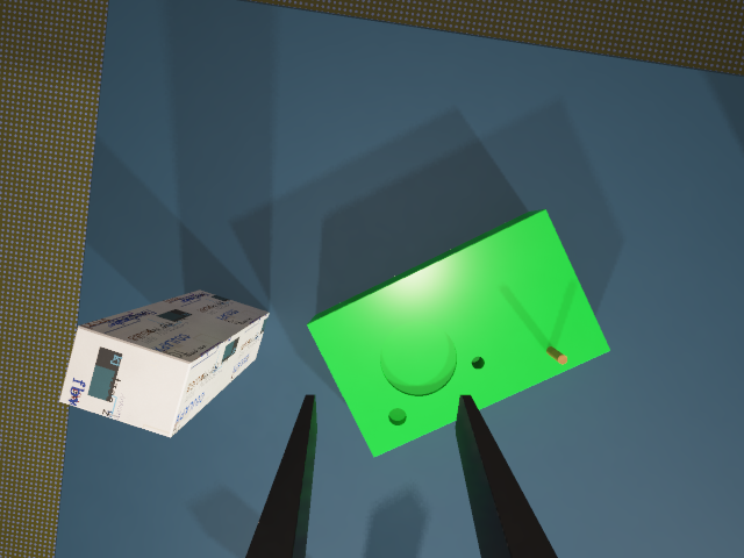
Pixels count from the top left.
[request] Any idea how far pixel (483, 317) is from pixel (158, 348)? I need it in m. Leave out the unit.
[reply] 0.20
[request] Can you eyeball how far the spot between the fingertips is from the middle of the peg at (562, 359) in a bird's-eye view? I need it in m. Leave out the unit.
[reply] 0.12
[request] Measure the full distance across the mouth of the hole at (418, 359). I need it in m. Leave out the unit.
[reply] 0.05
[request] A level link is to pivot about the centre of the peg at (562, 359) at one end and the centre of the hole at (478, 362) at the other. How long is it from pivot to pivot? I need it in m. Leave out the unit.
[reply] 0.05
